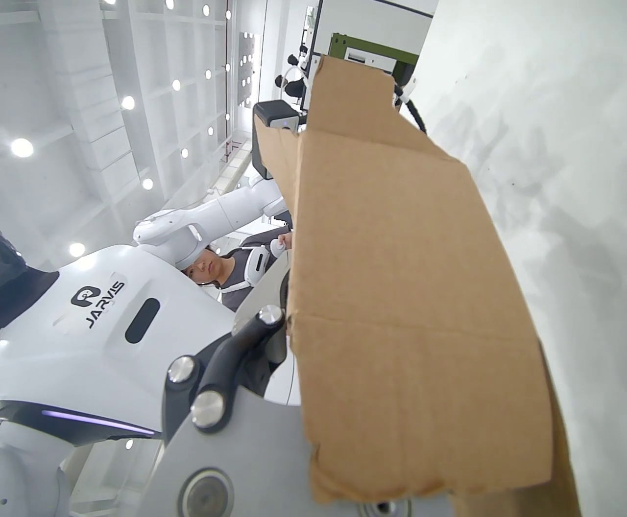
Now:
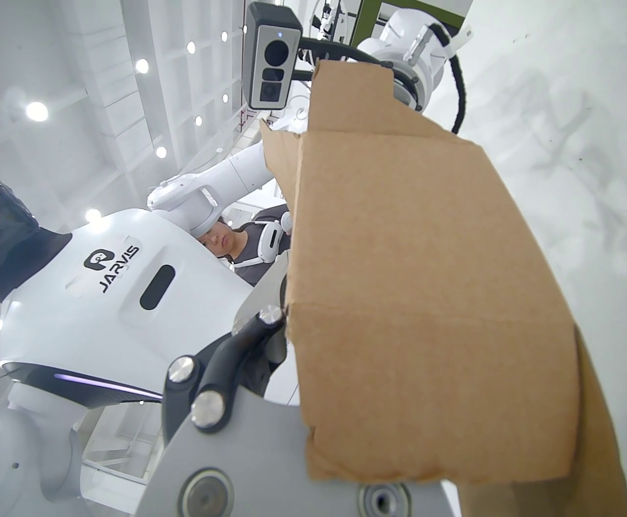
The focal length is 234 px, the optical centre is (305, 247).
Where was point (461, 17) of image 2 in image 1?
[416, 56]
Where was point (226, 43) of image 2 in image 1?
[210, 80]
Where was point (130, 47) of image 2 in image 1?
[116, 85]
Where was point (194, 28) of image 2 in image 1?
[179, 67]
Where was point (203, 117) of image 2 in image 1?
[189, 149]
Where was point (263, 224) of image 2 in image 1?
[250, 249]
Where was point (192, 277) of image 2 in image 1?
[176, 309]
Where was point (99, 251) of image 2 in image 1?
[85, 288]
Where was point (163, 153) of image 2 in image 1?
[149, 185]
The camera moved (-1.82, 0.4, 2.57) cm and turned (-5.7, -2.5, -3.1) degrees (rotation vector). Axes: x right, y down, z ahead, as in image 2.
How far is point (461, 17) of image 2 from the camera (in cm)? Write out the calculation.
Match in image 1: (416, 56)
Lens distortion: too large to triangulate
Depth ≈ 57.0 cm
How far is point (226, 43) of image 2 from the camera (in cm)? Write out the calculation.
Match in image 1: (210, 80)
Lens distortion: too large to triangulate
Depth ≈ 538.2 cm
